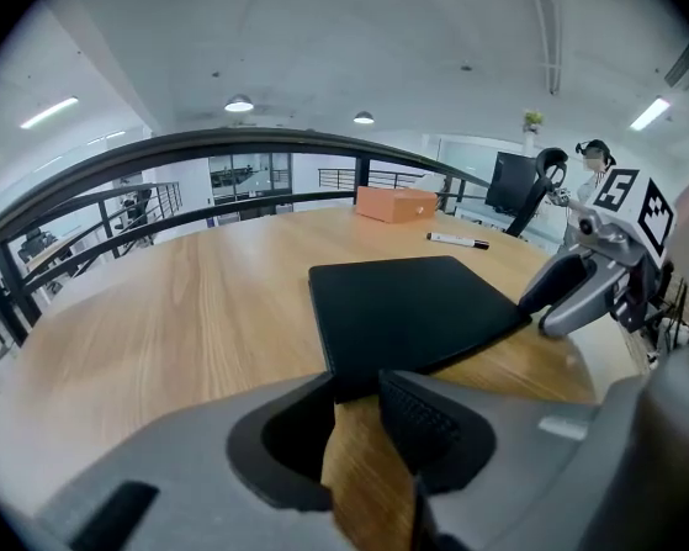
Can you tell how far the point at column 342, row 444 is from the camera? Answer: 8.0 cm
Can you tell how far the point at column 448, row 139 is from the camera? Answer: 449.3 cm
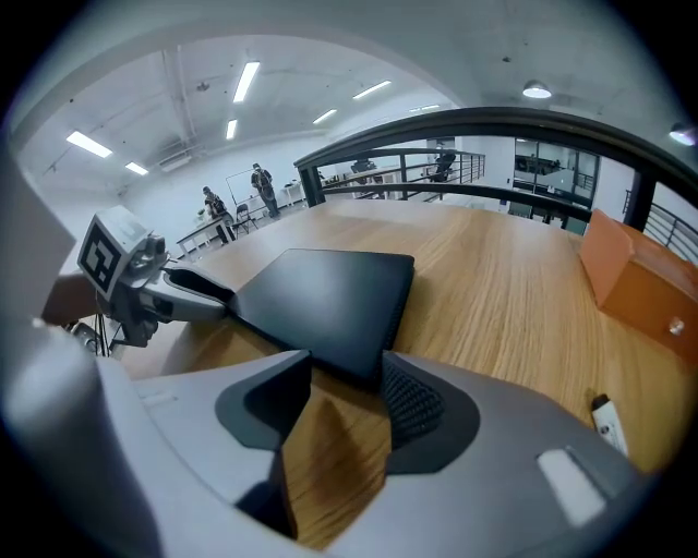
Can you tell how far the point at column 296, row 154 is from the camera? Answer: 472.5 cm
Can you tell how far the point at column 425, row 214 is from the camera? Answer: 34.5 cm
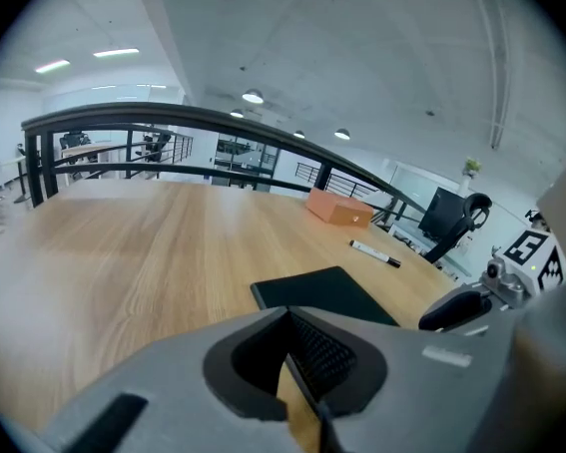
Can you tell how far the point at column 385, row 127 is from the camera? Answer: 357.1 cm
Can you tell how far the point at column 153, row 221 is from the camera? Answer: 22.4 cm
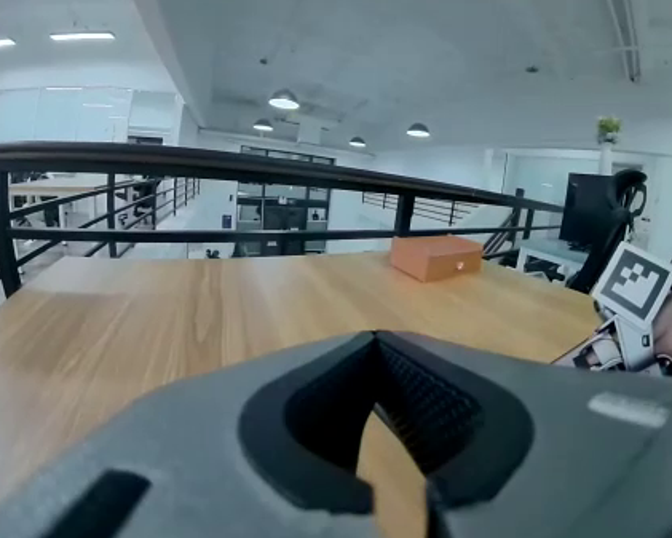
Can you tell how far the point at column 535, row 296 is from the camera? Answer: 48.1 cm
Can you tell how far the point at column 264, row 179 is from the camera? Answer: 66.3 cm
